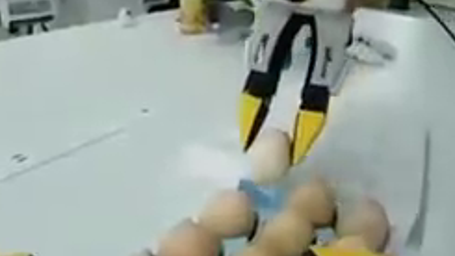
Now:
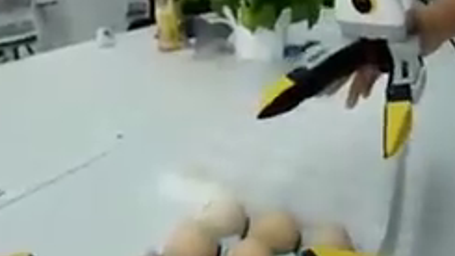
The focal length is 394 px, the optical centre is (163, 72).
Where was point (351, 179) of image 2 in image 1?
[378, 164]
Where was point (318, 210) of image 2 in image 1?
[355, 186]
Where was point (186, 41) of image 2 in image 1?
[209, 26]
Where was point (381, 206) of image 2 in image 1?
[408, 192]
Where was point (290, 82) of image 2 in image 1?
moved
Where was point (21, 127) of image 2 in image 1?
[42, 96]
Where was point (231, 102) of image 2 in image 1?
hidden
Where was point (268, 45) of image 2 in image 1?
hidden
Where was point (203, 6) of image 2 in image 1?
out of view
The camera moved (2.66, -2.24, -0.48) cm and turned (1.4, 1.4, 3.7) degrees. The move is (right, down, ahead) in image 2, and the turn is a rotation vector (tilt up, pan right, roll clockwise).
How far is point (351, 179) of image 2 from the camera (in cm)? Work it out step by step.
Same point in image 1: (378, 164)
Lens distortion: too large to triangulate
Depth by eye ≈ 39.0 cm
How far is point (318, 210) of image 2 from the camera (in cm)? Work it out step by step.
Same point in image 1: (355, 186)
Lens distortion: too large to triangulate
Depth by eye ≈ 34.1 cm
